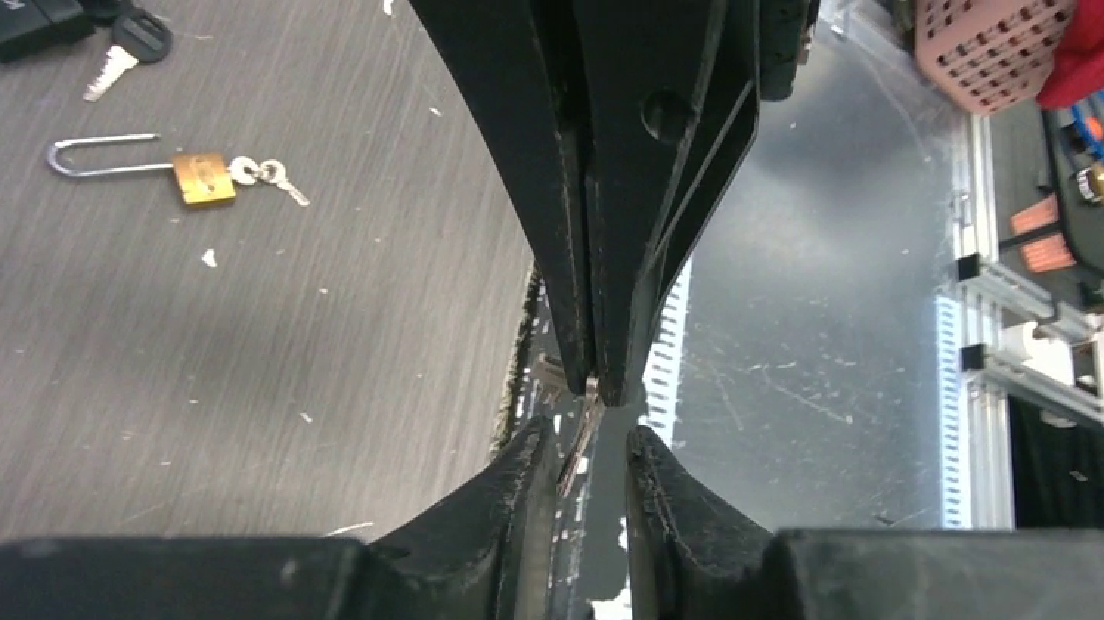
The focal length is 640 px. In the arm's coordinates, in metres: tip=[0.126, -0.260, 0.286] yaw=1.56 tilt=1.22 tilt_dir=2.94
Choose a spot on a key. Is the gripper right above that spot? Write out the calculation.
Key: pixel (142, 36)
Going straight down, the gripper lands at: (375, 508)
Offset right in the picture ~ -0.162 m
Offset up in the picture ~ 0.257 m
Picture right, in the arm's axes = (cos(yaw), sin(yaw)) = (cos(1.56), sin(1.56)) = (0.011, 1.000)
Picture up, in the arm's axes = (-sin(yaw), cos(yaw)) = (-1.000, 0.011)
Move = offset right * picture right + offset up * picture up = -0.162 * (0.011, 1.000) + 0.257 * (-1.000, 0.011) = (-0.259, -0.159) m
New position = tip + move = (0.126, -0.260) + (-0.259, -0.159) = (-0.133, -0.419) m
Distance to move = sqrt((-0.259)**2 + (-0.159)**2) = 0.304 m
Lined up (within 0.02 m)? 0.304 >= 0.02, so no
